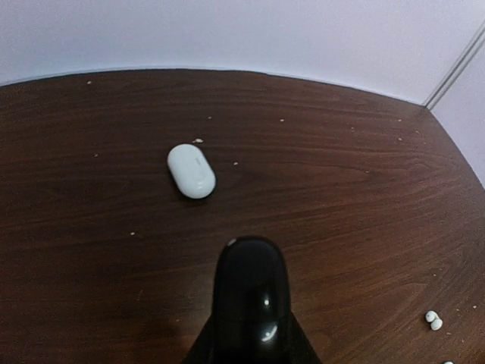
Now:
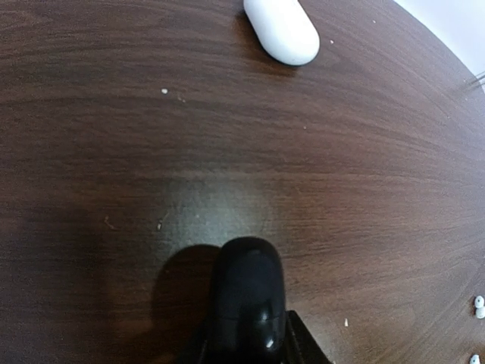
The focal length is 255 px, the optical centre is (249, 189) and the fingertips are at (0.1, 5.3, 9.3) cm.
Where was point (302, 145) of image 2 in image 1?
[210, 247]
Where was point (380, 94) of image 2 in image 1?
[277, 188]
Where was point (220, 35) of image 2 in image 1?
[157, 190]
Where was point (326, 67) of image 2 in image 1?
[229, 187]
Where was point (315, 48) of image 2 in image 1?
[213, 181]
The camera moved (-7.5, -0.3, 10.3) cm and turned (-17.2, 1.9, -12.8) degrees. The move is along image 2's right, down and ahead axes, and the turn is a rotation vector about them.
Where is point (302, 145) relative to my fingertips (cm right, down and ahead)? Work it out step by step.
Match in image 1: (210, 247)
Lens distortion: small
Without the rotation = (210, 247) rotated by (17.2, -1.9, 12.8) degrees = (199, 159)
Disparity in x = 199 - 302 = -103 px
Pixels from centre = 199 - 249 = -50 px
Depth = (focal length * move right - pixels from centre * move ahead) / disparity = (255 * (-7.5) - (-50) * 10.3) / (-103) = (-1912.5 - (-515)) / (-103) = -1397.5 / (-103) = 13.6 cm
Right of the camera = (x - centre x) * depth / focal length = (302 - 249) * 13.6 / 255 = 2.8 cm
Down from the camera = (y - centre y) * depth / focal length = (145 - 189) * 13.6 / 255 = -2.3 cm
From the fingertips = (right, down, depth) - fingertips = (2.8, -2.3, 13.6) - (0.1, 5.3, 9.3) = (2.7, -7.6, 4.3) cm
Between the fingers? no
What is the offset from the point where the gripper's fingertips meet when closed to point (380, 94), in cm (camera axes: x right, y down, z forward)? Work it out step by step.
Match in image 1: (277, 188)
Lens distortion: too large to triangulate
Depth ~ 18.3 cm
Right of the camera ~ 10.9 cm
Down from the camera ~ -7.9 cm
From the fingertips = (right, down, depth) - fingertips = (10.9, -7.9, 18.3) - (0.1, 5.3, 9.3) = (10.8, -13.2, 9.0) cm
Between the fingers? no
